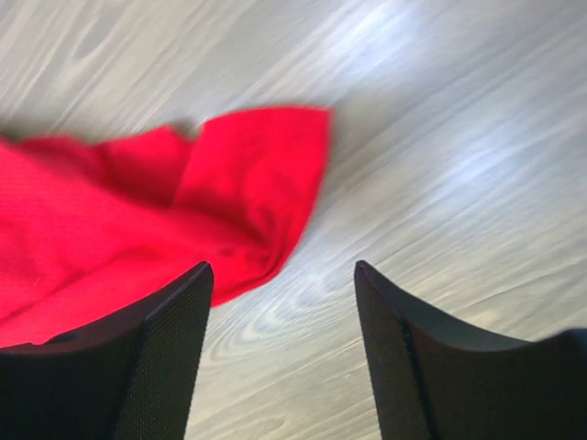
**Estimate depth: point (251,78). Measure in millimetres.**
Roughly 204 mm.

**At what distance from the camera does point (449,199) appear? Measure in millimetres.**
206 mm or so.

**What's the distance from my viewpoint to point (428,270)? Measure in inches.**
Looks like 8.8 in.

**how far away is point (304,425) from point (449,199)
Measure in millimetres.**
It comes to 209 mm.

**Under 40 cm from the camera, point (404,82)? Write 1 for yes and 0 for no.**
1

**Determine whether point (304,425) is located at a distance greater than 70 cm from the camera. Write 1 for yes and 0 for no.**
0

